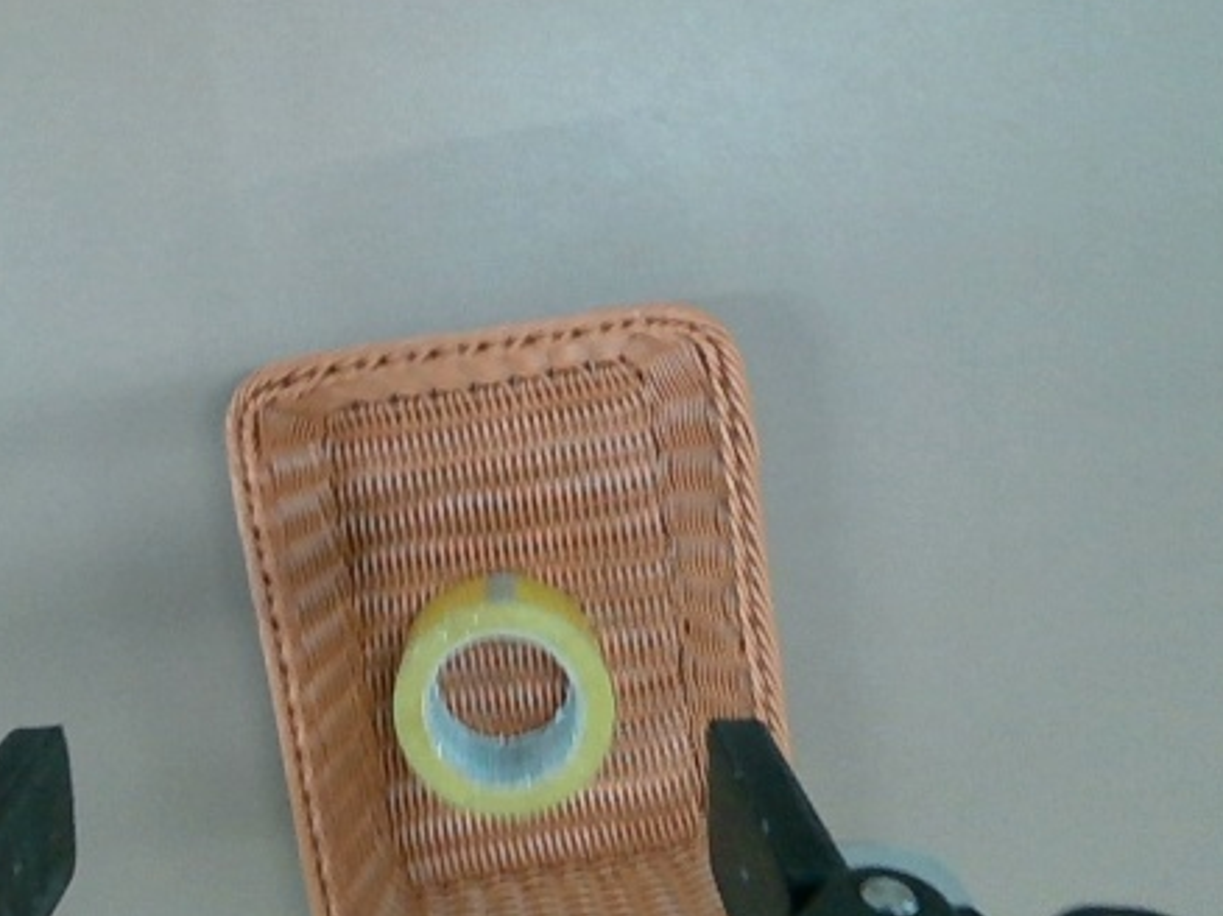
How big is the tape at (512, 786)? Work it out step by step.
Actual size ≈ 12.0 cm
Opposite edges: (462, 584), (538, 810)
Size in the image = sqrt((538 - 462)^2 + (810 - 584)^2) = 238 px
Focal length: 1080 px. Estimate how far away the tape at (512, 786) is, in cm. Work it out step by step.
Depth = focal length * actual size / size in the image = 1080 * 12.0 / 238 = 54.5 cm
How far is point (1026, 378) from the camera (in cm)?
54.6
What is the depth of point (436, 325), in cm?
55.7
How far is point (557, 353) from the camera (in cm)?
53.2
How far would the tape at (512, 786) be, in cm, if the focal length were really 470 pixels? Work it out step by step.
Depth = focal length * actual size / size in the image = 470 * 12.0 / 238 = 23.7 cm
